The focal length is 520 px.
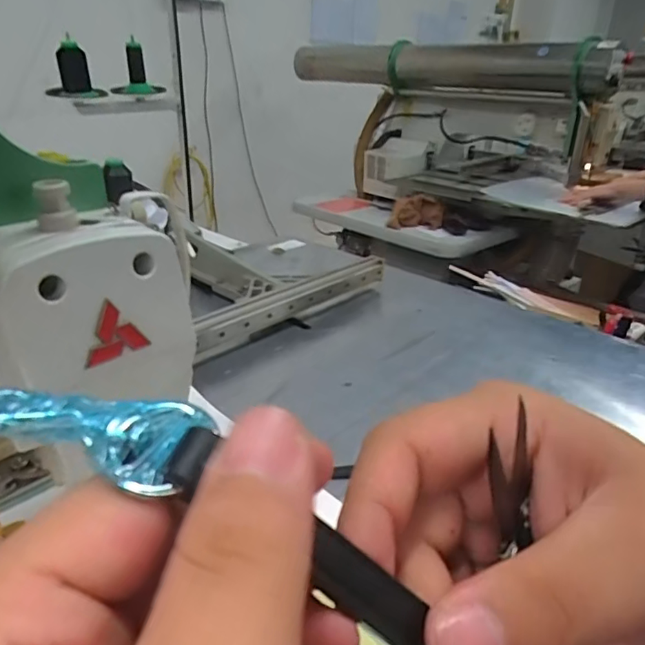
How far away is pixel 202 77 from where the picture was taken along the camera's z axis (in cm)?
209.0

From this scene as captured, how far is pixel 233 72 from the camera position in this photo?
2155 mm

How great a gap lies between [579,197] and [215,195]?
1.50 metres

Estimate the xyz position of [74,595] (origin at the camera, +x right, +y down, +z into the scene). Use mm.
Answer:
(-42, 46, 88)

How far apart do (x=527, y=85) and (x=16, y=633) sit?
177.0cm

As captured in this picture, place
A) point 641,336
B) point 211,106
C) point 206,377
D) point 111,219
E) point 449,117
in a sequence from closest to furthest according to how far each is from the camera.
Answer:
point 111,219 < point 206,377 < point 641,336 < point 449,117 < point 211,106

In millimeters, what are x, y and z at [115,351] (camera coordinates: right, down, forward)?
(-116, 16, 293)

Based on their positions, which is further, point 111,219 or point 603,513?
point 111,219

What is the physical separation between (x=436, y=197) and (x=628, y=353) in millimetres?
1089

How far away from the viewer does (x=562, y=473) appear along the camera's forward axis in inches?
5.74

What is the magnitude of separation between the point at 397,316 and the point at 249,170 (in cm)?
174.0

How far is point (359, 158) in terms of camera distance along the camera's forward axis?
2.02 meters

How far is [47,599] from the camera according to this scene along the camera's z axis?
8.5cm

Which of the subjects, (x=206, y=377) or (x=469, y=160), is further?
(x=469, y=160)

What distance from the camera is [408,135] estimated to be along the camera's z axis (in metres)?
1.93

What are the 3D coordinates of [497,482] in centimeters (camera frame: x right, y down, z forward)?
(4.9, 4.5, 14.7)

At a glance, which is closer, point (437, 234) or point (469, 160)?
point (437, 234)

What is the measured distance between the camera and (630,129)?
2.46 metres

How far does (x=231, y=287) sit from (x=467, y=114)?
127.6 centimetres

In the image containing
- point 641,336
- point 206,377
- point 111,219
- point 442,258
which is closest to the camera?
point 111,219

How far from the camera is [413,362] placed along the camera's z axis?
67.2 cm

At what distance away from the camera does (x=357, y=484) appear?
0.13 meters

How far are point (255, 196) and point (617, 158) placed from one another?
1.69 m
